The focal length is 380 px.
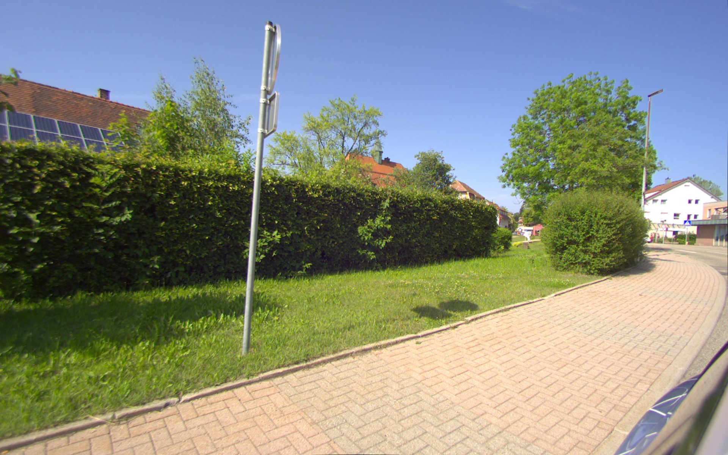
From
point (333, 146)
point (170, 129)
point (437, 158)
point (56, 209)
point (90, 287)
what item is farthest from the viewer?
point (333, 146)

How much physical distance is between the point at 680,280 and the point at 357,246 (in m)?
8.40

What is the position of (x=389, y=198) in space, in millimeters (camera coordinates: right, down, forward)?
(797, -619, 9939)

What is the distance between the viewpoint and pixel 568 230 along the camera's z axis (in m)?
9.85

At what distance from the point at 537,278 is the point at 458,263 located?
279 cm

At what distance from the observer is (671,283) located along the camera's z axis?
359 inches

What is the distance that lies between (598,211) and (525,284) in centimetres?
357

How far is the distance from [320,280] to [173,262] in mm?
2702

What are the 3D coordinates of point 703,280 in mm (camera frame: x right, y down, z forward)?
(9070, 1460, 9912)

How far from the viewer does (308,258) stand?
8.46 meters

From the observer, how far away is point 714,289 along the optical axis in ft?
28.1

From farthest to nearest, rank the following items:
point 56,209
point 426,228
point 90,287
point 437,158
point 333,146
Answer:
point 333,146
point 437,158
point 426,228
point 90,287
point 56,209

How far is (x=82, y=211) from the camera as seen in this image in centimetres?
566

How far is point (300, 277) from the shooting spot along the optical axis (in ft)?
25.4

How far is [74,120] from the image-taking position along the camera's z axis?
2191 centimetres

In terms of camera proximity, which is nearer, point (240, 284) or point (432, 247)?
point (240, 284)

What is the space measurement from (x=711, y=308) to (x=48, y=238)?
35.7 ft

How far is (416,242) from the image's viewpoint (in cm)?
1130

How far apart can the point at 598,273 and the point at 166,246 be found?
9984 millimetres

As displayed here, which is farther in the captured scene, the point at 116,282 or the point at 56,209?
the point at 116,282

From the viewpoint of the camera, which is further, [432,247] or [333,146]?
[333,146]

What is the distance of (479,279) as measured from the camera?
8.05m

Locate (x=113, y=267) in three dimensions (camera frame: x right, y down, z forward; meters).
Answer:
(-3.99, 0.70, 6.11)
